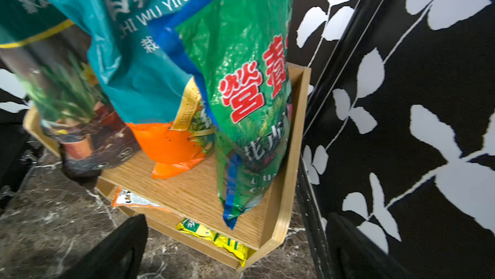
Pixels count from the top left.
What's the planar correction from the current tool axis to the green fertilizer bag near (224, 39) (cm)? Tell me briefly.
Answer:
Go 0.6 centimeters to the left and 7.7 centimeters up.
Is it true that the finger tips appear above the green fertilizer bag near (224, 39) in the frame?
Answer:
No.
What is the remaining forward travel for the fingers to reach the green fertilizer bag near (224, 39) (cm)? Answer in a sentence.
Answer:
Projected onto the approach axis, the distance from the fingertips to the green fertilizer bag near (224, 39) comes to 4.2 centimeters.
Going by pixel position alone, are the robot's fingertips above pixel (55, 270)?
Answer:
Yes.
